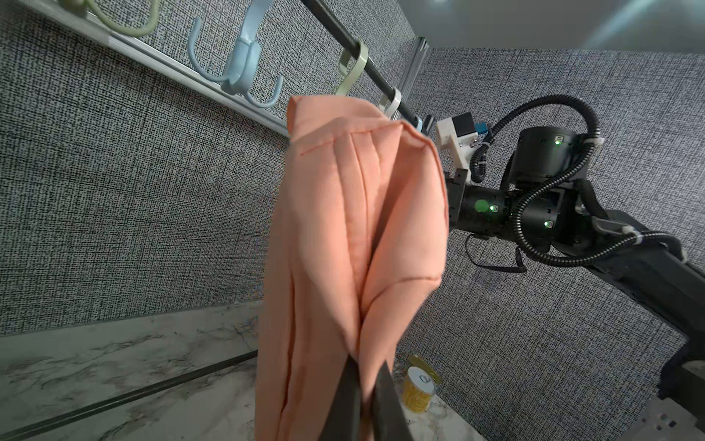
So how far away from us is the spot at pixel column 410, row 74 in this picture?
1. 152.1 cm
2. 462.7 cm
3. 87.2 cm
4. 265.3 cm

3

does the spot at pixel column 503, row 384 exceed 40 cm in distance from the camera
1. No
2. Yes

2

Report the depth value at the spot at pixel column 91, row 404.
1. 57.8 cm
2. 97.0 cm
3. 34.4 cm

3

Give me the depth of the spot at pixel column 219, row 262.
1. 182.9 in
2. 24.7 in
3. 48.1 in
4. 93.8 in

2

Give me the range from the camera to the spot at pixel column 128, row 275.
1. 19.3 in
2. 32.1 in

1

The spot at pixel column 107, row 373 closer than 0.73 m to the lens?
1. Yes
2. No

1

